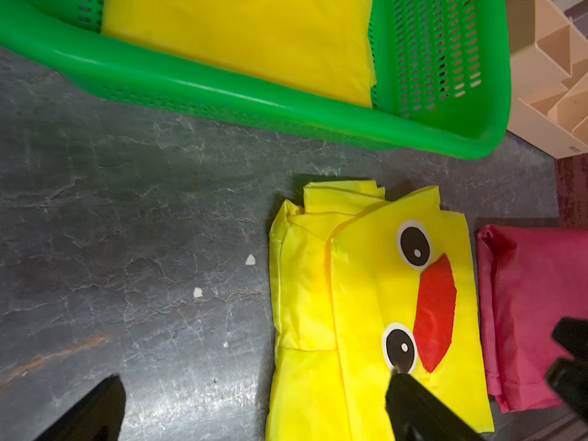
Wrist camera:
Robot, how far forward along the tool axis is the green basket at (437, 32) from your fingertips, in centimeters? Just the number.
25.9
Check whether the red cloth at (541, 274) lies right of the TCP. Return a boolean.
true
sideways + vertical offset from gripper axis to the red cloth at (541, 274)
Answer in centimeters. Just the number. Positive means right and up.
[36.3, -11.4]
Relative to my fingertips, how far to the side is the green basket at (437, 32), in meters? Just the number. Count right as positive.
0.177
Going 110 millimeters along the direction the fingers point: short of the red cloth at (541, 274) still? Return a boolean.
true
